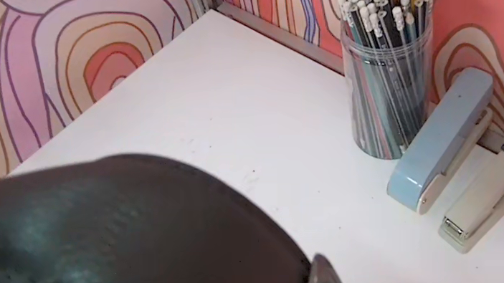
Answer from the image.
For the shortest reach from an image edge to the blue stapler at (435, 154), should the arm enter from the right or left edge?
(A) right (B) left

A

If you swept your gaze across the photo from one side edge to the other, which edge, right or left, should you start from to reach the pencil cup at (388, 73) as late as possible?
(A) left (B) right

A

